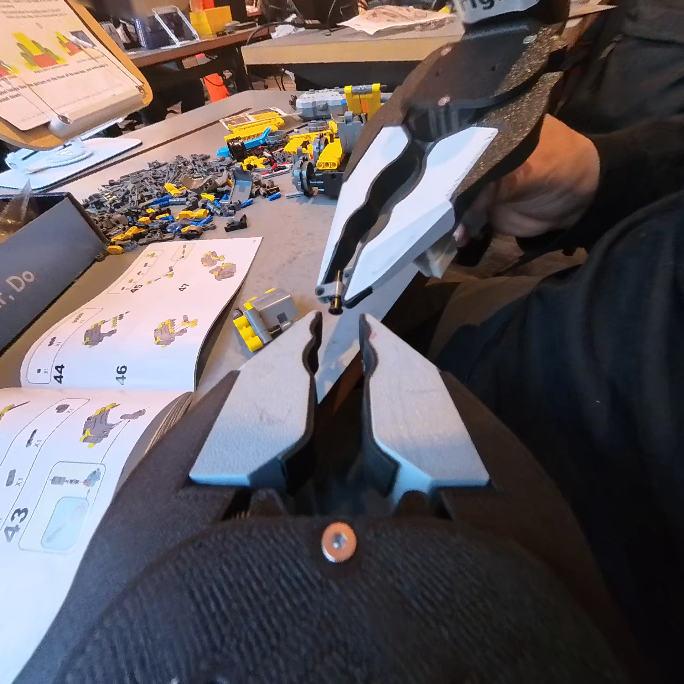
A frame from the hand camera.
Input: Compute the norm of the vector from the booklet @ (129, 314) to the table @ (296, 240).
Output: 15.6 cm
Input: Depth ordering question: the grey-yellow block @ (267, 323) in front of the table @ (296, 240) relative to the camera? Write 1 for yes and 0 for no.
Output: 1
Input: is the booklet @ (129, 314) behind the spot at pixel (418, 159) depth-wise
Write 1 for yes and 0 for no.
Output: 1
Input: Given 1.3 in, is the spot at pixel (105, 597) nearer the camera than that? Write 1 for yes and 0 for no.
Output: 0
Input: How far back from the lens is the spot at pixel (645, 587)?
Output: 9.8 cm
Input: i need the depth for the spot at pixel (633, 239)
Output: 15.8 cm
